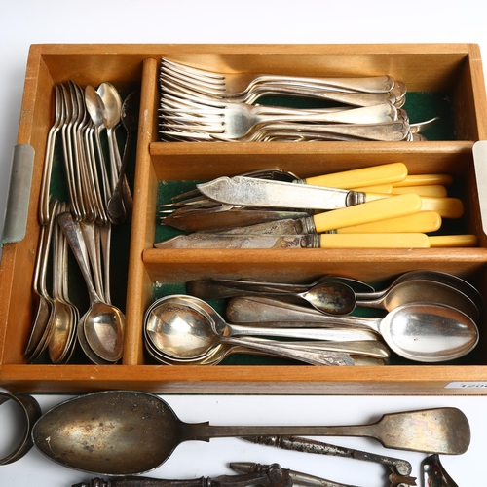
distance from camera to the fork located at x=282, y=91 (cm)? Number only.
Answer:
72.5
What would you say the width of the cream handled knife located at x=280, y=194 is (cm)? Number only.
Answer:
1.9
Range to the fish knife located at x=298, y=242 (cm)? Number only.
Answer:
66.9
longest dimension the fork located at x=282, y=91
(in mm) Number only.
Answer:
194
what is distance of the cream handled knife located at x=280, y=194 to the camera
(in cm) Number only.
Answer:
67.7
